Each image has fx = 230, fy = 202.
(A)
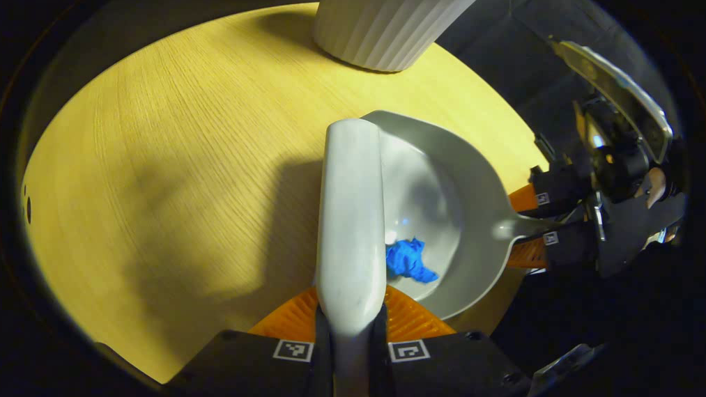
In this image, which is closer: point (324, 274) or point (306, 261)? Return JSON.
{"estimate": "point (324, 274)"}
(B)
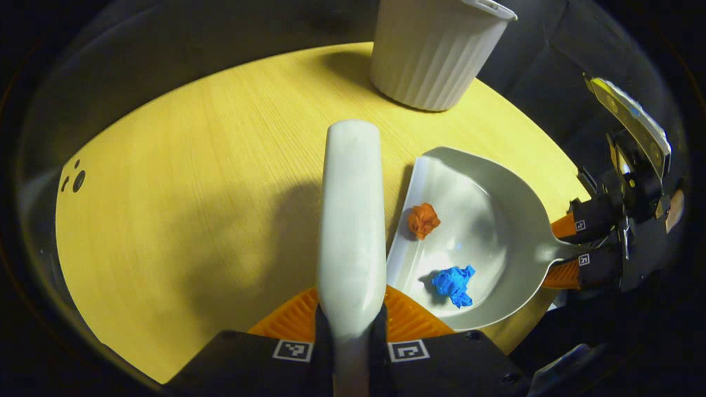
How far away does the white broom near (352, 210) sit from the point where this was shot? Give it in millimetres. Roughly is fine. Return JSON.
{"estimate_mm": 120}
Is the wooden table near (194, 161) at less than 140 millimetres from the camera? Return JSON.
{"estimate": false}
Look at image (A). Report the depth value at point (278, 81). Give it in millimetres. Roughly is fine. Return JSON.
{"estimate_mm": 230}
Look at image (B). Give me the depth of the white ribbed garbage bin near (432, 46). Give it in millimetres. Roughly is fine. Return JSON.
{"estimate_mm": 206}
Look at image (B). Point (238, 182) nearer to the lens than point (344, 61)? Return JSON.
{"estimate": true}
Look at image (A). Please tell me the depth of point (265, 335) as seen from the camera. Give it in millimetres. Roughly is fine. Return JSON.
{"estimate_mm": 80}
